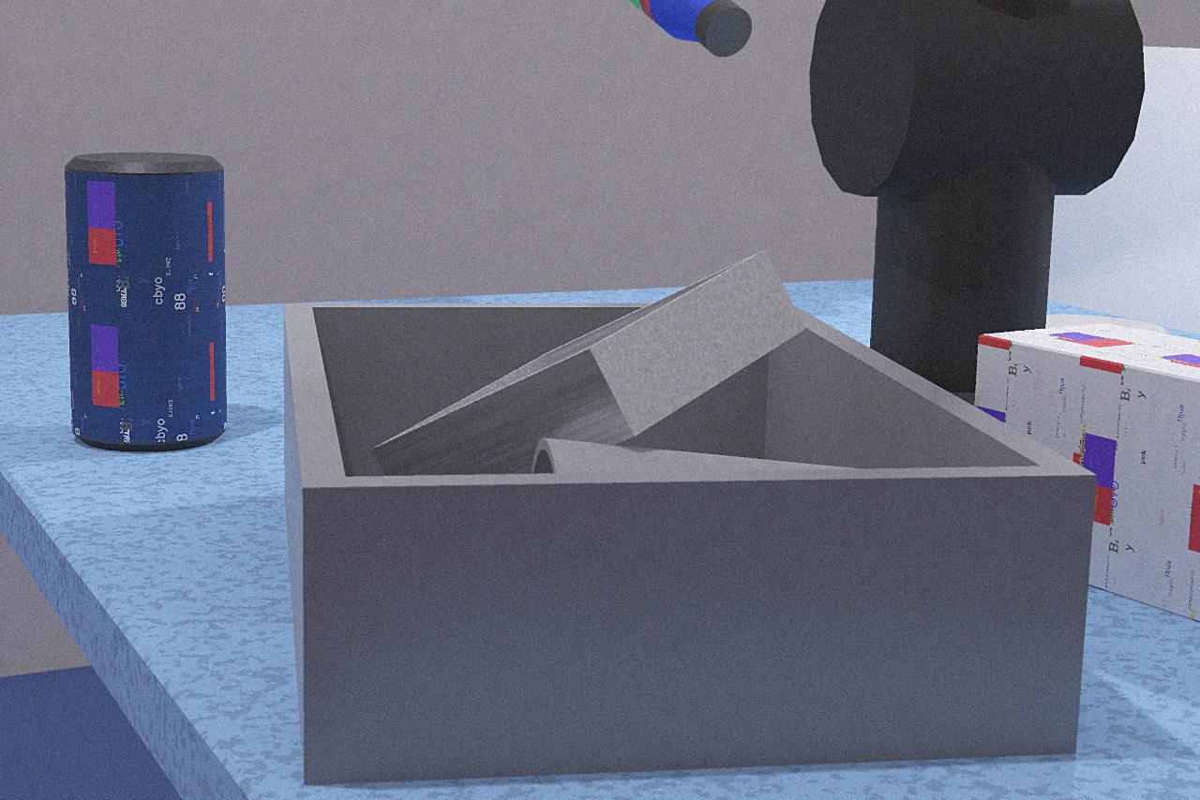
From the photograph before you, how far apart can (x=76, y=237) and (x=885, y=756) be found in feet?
1.512

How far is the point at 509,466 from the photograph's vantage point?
1.912 feet

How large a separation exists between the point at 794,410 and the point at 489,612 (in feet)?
0.942

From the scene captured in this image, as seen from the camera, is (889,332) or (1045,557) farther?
(889,332)

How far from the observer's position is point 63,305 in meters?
3.074

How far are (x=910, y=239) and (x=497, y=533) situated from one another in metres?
0.394

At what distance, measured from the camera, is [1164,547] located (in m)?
0.649

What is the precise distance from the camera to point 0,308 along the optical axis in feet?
9.941

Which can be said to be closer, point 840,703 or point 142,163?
point 840,703

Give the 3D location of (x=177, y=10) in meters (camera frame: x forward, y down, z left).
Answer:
(3.075, -0.600, 0.650)

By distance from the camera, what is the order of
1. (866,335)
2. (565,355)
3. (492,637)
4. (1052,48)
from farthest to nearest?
1. (866,335)
2. (1052,48)
3. (565,355)
4. (492,637)

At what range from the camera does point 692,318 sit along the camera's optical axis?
57.8cm

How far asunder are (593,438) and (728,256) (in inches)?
121.74

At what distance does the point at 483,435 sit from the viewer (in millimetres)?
585

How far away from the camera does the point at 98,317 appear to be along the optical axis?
832mm

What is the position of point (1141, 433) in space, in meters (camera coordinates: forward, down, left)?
(0.653, 0.011, -0.177)

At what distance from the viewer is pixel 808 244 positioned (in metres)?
3.706
